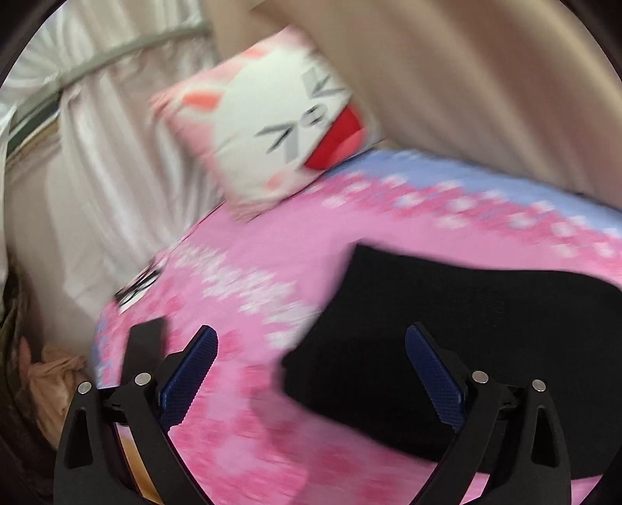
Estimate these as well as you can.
The point at (400, 126) or the point at (394, 453), which one's closer? Answer in a sentence. Comparing the point at (394, 453) and the point at (400, 126), the smaller distance from the camera belongs to the point at (394, 453).
What's the range from the camera to the point at (263, 288)? A rough figure will do. Answer in a sentence. The point at (263, 288) is at a depth of 29 centimeters.
Calculate the distance from the point at (400, 126) to the point at (252, 70). A rough figure will do. Answer in a sentence. The 3D distance between the point at (400, 126) and the point at (252, 70) comes to 31 centimeters.
Which has the lower depth value, the point at (507, 165) or the point at (256, 388)? Answer in a sentence. Of the point at (507, 165) and the point at (256, 388), nearest the camera position is the point at (256, 388).
Let me know the depth of the point at (252, 70). A rough figure will do. Answer in a sentence. The camera is separated from the point at (252, 70) by 31 centimeters.
